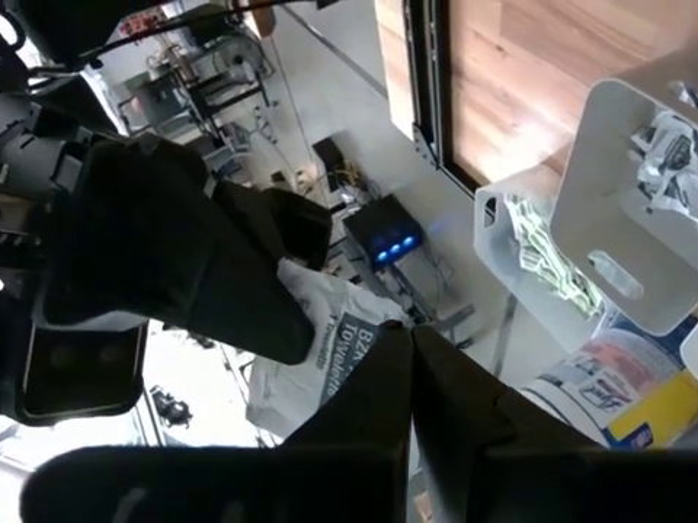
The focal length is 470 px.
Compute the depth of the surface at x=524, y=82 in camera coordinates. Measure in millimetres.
Roughly 487 mm from the viewpoint.
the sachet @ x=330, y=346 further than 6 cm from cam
yes
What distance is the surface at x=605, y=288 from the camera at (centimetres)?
About 41.2 cm.
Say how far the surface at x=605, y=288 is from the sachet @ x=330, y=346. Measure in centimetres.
About 36.8 cm apart.
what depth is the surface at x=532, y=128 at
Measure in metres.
0.514 m, roughly.
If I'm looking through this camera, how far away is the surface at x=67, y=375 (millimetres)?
188 mm or so.
